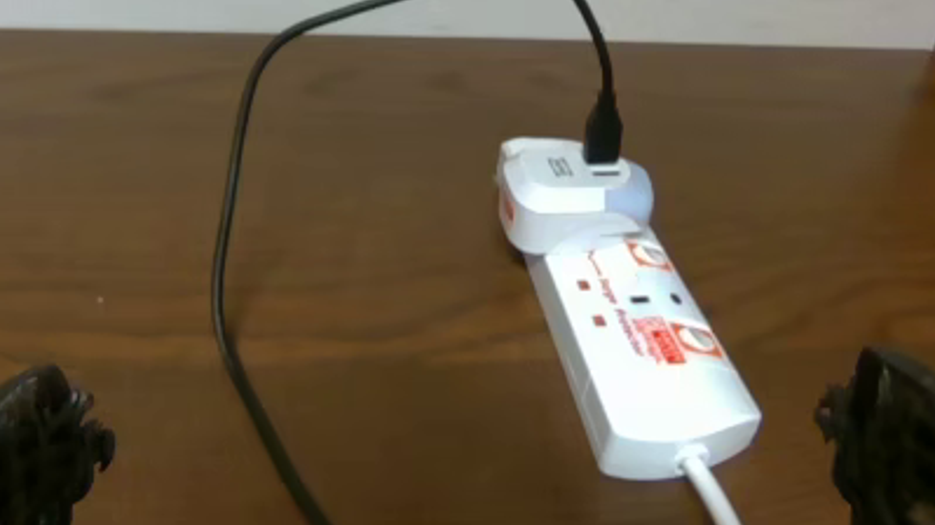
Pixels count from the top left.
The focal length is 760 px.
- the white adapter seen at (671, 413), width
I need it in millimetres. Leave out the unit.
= 60
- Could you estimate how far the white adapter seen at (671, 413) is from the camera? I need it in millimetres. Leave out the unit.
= 272
